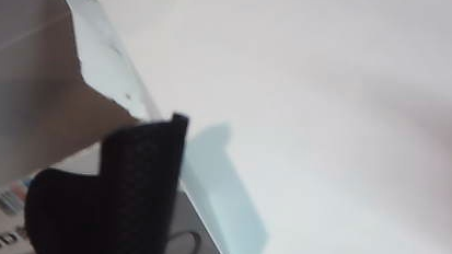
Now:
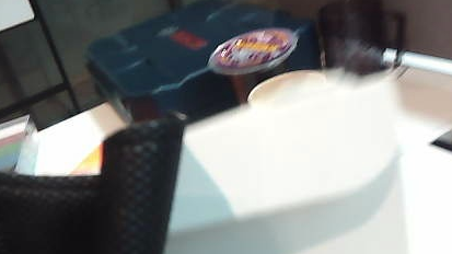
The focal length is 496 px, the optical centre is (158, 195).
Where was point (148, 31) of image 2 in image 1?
out of view
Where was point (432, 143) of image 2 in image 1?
out of view
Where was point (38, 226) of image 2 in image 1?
moved
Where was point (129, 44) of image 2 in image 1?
out of view
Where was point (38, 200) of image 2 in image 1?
moved
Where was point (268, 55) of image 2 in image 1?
out of view
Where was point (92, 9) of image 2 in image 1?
out of view
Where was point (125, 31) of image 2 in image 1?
out of view
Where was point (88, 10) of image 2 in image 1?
out of view
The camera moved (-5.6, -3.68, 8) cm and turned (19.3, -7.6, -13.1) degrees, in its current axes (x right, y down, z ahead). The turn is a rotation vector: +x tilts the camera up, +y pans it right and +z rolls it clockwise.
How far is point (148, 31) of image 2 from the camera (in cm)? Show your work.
Match in image 1: out of view, so can't triangulate
Depth by eye ≈ 85.9 cm
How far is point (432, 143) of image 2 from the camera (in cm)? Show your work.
Match in image 1: out of view, so can't triangulate
Depth by eye ≈ 50.6 cm
